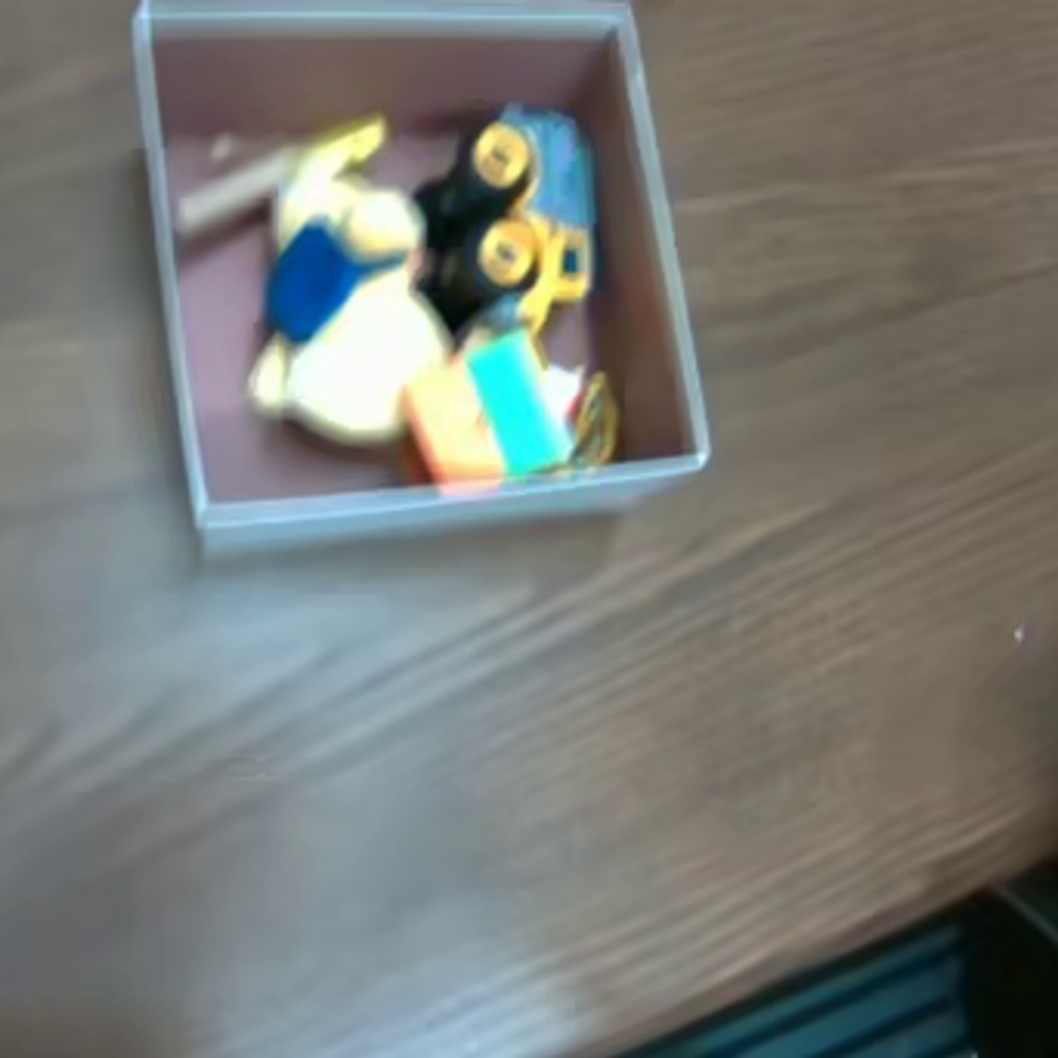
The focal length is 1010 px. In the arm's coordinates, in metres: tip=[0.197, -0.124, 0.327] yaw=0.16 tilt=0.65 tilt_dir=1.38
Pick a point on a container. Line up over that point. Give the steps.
Container: at (273, 72)
Where the gripper would land: (272, 755)
Gap right in the image ≈ -0.014 m
Gap up in the image ≈ 0.272 m
Image right, in the arm's axes = (cos(yaw), sin(yaw)) = (cos(0.16), sin(0.16)) = (0.987, 0.159)
Image up, in the arm's axes = (-sin(yaw), cos(yaw)) = (-0.159, 0.987)
Move = gap right × image right + gap up × image up = -0.014 × (0.987, 0.159) + 0.272 × (-0.159, 0.987) = (-0.057, 0.266) m
Goal = tip + move = (0.197, -0.124) + (-0.057, 0.266) = (0.140, 0.142) m
Distance to move = √((-0.057)² + 0.266²) = 0.272 m
Lined up before the move (within 0.02 m)? 0.272 ≥ 0.02, so no
